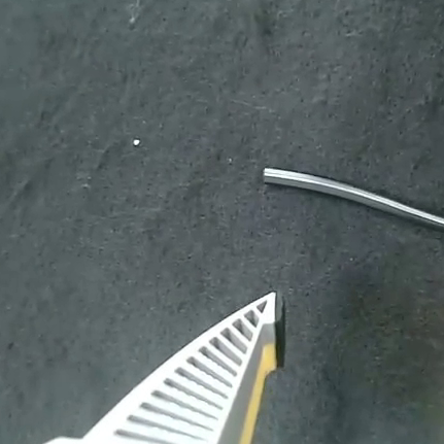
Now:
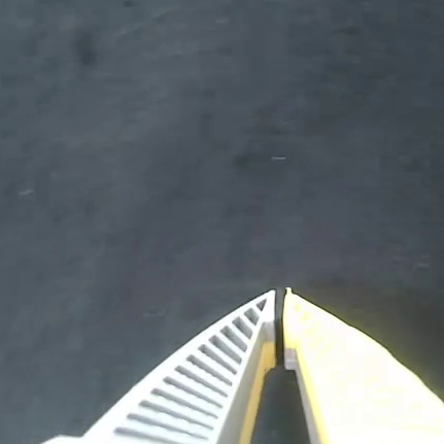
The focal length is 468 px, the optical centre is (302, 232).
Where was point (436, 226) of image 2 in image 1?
out of view
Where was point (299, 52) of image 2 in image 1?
out of view
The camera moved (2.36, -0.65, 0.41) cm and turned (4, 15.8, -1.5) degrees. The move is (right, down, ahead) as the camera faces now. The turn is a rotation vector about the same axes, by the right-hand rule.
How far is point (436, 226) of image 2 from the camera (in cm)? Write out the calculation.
Same point in image 1: out of view, so can't triangulate
Depth by eye ≈ 14.9 cm
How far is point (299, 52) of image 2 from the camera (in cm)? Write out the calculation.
Same point in image 1: out of view, so can't triangulate
Depth by eye ≈ 15.7 cm
